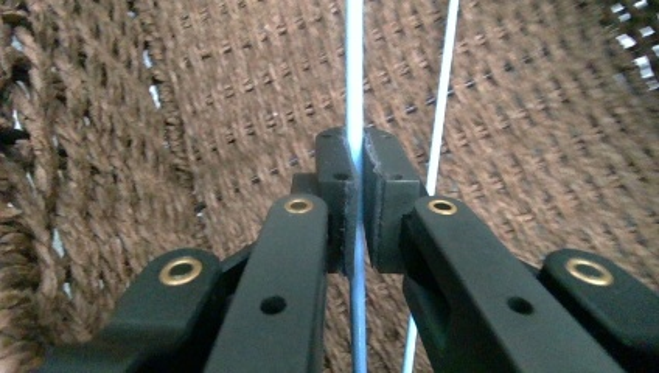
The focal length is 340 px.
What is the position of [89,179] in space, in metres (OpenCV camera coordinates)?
(-0.064, -0.002, 0.089)

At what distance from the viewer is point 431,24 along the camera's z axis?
190mm

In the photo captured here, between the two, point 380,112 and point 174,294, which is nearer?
point 174,294

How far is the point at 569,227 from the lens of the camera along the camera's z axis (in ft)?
0.548

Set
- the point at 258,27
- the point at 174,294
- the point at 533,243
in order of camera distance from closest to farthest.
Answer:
the point at 174,294, the point at 533,243, the point at 258,27

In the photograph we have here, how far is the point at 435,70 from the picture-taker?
0.605 feet

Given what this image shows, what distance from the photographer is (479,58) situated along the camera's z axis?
186 millimetres

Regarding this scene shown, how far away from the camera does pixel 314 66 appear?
0.184m

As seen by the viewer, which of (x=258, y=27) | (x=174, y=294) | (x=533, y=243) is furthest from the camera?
(x=258, y=27)

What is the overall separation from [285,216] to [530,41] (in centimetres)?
19.0

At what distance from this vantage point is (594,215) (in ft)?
0.552

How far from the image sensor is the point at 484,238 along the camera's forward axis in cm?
6.7

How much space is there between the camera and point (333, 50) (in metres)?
0.186

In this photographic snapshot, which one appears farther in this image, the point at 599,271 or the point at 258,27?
the point at 258,27

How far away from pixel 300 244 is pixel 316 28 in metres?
0.158

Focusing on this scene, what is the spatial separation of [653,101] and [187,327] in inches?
9.58

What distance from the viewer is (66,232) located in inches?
2.87

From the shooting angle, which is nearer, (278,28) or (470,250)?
(470,250)

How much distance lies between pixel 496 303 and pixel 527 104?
6.47 inches

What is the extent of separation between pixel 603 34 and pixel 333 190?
0.204m

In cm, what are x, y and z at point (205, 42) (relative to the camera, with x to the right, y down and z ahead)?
(-6.7, -7.9, 18.5)

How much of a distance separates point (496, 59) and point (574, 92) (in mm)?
45

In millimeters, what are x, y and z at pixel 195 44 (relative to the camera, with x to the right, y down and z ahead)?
(-73, -78, 184)
